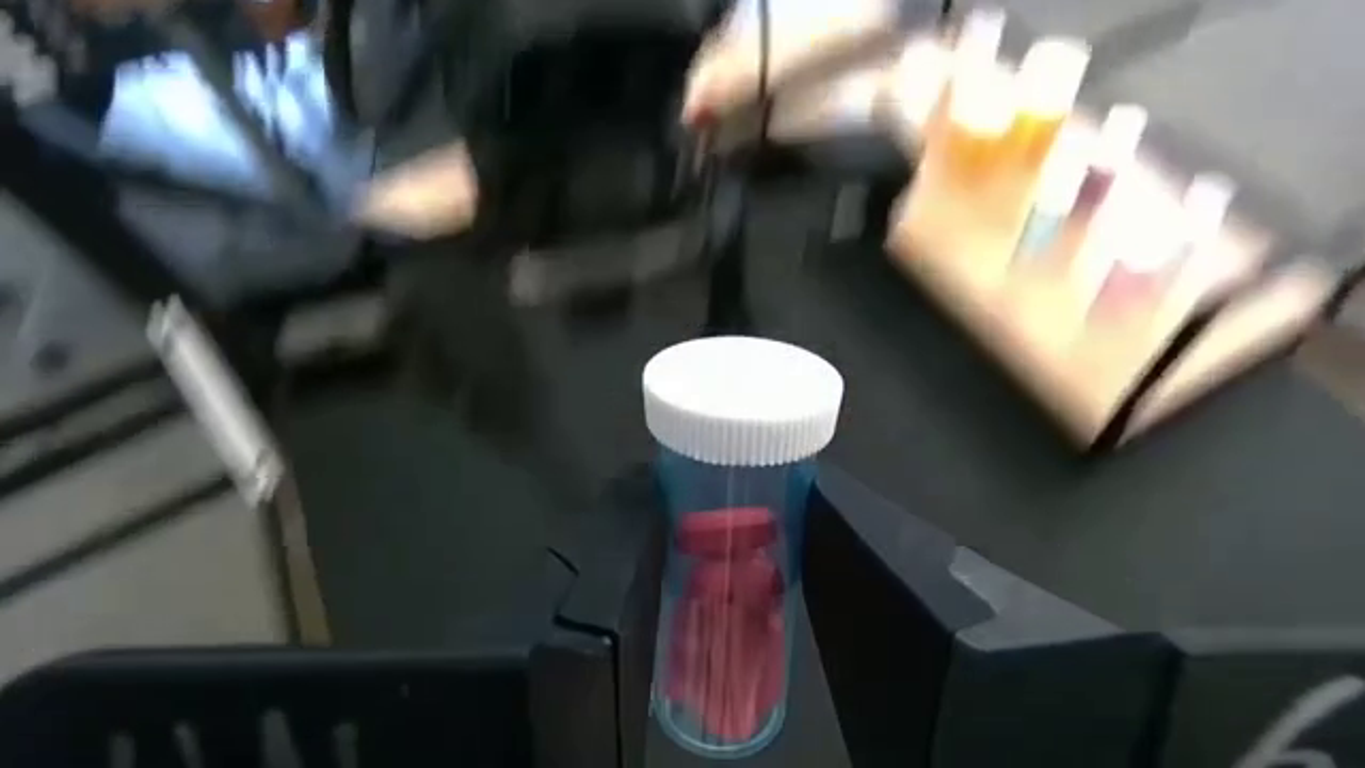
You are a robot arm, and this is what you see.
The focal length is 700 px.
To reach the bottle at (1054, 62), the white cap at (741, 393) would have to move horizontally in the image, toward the right.
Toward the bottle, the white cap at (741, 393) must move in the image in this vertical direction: up.
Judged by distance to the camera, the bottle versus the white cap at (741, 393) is farther.
